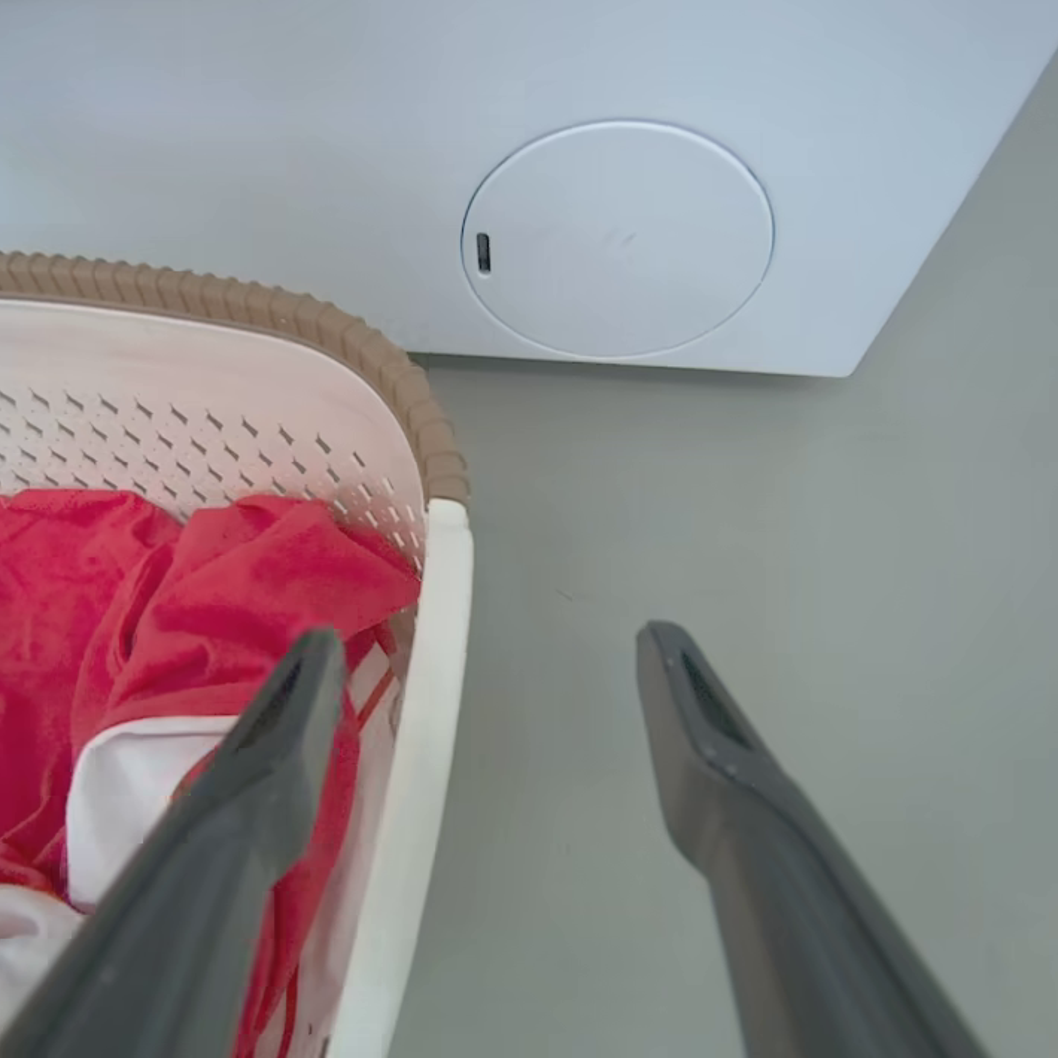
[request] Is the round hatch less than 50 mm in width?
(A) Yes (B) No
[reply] B
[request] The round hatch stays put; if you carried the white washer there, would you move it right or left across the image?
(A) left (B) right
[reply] B
